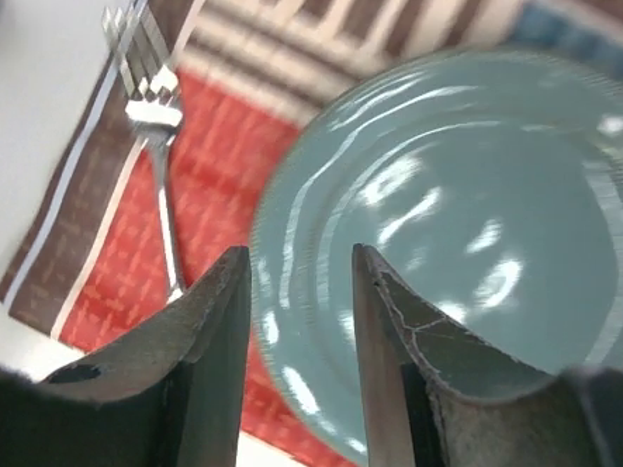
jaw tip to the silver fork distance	18.7 centimetres
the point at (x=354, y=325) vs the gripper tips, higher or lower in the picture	lower
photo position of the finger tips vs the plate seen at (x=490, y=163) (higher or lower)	lower
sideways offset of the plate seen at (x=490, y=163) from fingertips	right 8.8 centimetres
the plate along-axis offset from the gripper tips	10.9 centimetres
